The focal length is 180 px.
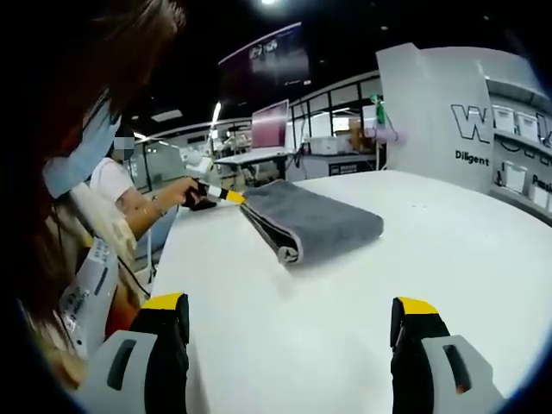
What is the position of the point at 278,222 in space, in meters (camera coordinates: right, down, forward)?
(-0.013, 0.012, 0.294)

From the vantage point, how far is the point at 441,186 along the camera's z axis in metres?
0.62

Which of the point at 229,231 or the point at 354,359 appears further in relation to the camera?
the point at 229,231

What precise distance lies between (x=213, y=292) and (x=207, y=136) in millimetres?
6445

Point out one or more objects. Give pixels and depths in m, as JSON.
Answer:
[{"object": "towel", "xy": [315, 223], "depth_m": 0.280}]

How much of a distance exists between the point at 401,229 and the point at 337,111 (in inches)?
180.63

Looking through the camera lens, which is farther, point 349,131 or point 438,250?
point 349,131

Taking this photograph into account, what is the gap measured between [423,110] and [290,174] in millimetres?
2408

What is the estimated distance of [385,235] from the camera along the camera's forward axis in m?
0.30

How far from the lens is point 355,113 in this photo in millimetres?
3463

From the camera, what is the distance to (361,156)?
2.35 metres

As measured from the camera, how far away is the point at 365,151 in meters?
2.48

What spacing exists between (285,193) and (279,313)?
340 mm

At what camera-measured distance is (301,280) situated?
0.725 ft

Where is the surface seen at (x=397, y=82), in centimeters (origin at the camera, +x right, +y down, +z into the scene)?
(165.6, -199.5, 179.7)

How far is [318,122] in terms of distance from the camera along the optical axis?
4.68 meters

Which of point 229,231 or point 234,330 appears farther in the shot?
point 229,231

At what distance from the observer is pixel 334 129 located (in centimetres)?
423.0
